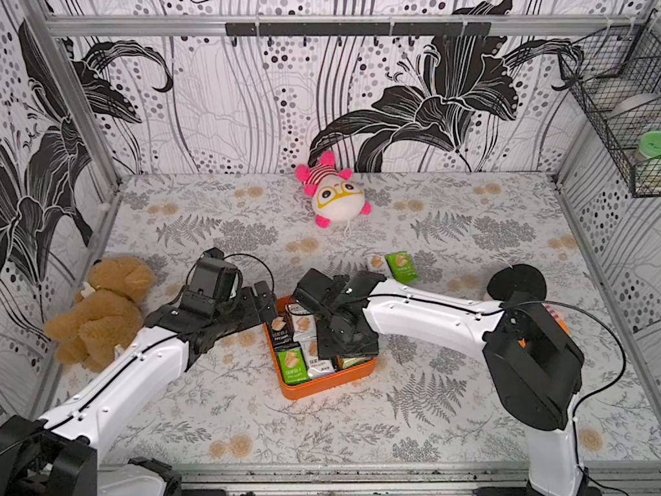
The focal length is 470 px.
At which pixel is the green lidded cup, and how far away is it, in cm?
(658, 156), 73.4 cm
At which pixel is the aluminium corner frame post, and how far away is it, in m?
(61, 70), 0.995 m
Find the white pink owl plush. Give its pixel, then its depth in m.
(334, 196), 1.098 m
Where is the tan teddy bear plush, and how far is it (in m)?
(117, 284), 0.930 m
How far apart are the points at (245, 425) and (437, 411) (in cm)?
34.8
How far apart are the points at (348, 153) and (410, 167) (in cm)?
17.5
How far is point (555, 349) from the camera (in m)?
0.520
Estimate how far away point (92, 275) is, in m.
0.940
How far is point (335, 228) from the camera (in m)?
1.124
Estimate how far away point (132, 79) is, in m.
1.048
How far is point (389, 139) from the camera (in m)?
1.199
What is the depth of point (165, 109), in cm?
111.5
